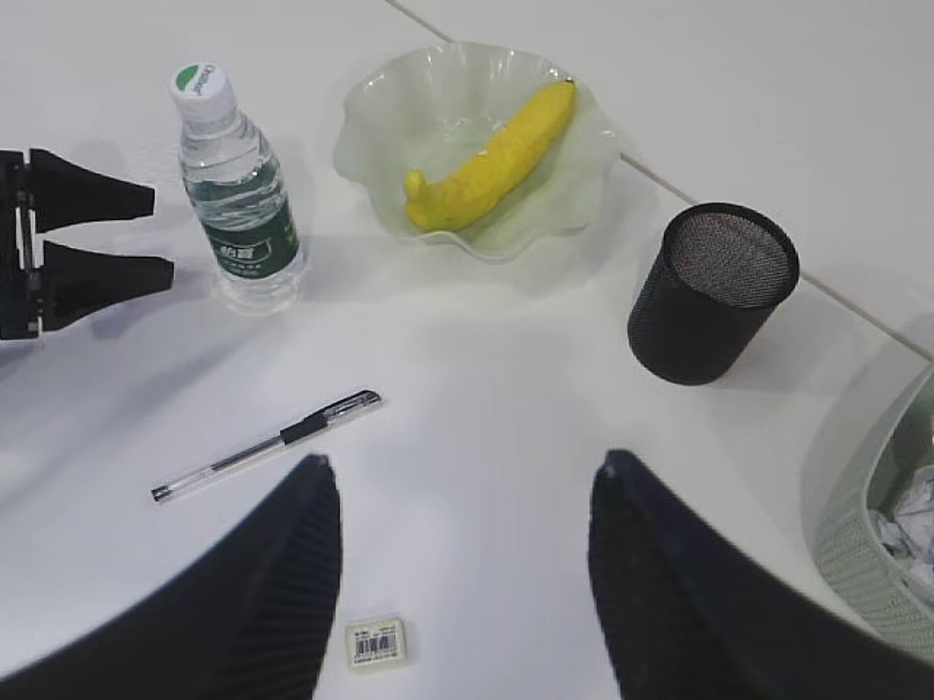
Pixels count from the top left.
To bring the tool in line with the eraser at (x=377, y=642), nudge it left.
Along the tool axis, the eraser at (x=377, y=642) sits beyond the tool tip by 19.5 centimeters.
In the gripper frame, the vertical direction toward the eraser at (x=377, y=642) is down.
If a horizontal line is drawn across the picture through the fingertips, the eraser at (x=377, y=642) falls below it.
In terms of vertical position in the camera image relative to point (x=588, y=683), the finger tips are further up.
